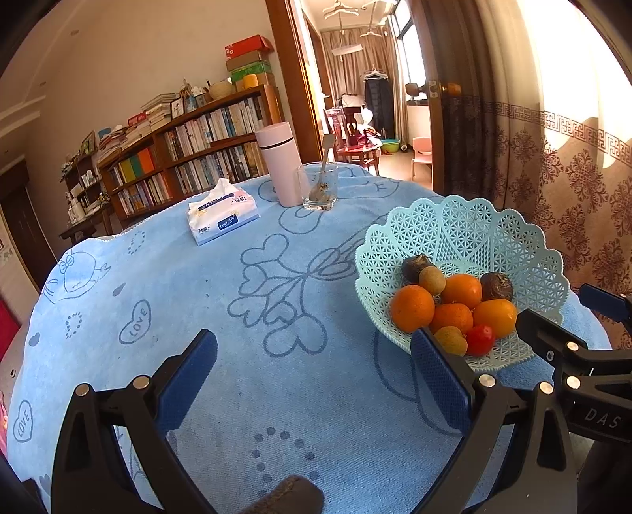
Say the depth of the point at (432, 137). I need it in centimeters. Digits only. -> 61.7
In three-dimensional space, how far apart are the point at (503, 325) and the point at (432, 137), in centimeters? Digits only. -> 67.3
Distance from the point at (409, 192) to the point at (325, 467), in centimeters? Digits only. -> 41.0
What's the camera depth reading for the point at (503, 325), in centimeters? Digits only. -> 14.9
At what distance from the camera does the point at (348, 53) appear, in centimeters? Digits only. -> 353.0
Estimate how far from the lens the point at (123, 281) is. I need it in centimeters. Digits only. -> 34.7
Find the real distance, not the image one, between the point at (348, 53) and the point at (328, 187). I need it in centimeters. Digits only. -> 514.1
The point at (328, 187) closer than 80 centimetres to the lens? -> Yep.
